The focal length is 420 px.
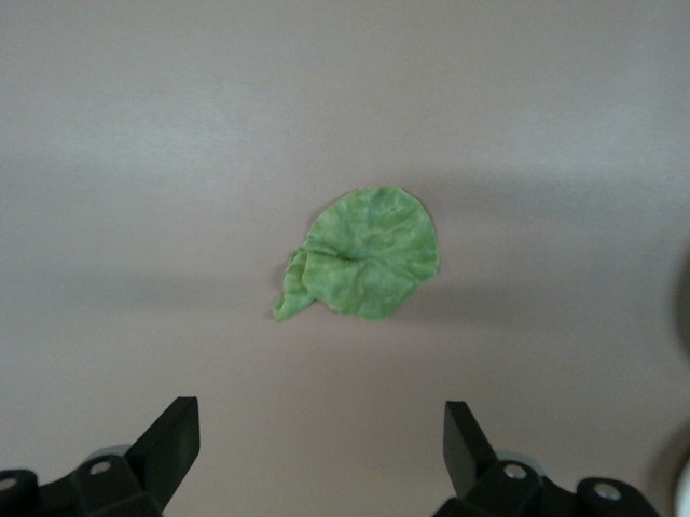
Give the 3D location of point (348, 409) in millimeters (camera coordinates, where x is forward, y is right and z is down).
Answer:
(380, 0, 134)

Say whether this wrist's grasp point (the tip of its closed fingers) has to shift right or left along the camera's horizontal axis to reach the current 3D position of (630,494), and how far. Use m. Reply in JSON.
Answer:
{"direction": "right", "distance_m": 0.074}

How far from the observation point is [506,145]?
13.04 inches

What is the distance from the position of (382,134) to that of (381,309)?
14.4 centimetres

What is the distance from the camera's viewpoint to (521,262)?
352 mm

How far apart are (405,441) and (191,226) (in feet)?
0.890

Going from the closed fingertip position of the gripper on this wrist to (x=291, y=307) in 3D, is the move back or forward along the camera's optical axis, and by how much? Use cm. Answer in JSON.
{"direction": "forward", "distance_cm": 18.9}

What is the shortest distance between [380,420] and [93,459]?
307 mm

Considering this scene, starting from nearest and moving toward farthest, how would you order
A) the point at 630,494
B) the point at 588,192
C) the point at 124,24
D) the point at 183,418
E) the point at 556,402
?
1. the point at 630,494
2. the point at 183,418
3. the point at 124,24
4. the point at 588,192
5. the point at 556,402

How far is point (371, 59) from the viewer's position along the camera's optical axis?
0.317 metres

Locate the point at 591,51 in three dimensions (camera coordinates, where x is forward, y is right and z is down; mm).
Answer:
(317, 186, -162)

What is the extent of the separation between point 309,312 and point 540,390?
221 mm

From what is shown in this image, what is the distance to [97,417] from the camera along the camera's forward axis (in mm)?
379

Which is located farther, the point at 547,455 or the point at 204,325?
the point at 547,455

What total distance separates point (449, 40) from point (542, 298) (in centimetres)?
22.4

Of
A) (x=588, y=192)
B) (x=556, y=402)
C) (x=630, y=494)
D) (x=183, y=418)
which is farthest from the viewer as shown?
(x=556, y=402)

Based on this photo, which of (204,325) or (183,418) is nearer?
(183,418)

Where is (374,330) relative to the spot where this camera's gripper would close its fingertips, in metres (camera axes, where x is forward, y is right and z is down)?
(0.200, 0.033, -0.004)

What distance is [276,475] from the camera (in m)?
0.394

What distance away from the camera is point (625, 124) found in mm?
328

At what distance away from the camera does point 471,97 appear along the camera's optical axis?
0.323m

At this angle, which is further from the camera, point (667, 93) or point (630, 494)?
point (667, 93)

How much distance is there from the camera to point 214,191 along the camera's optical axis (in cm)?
33.7

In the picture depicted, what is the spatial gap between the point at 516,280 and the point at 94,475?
1.080ft

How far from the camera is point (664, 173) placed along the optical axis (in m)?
0.337

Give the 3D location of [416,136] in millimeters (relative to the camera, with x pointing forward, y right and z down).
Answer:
(329, 54, -100)

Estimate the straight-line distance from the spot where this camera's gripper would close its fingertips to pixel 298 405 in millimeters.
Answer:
227
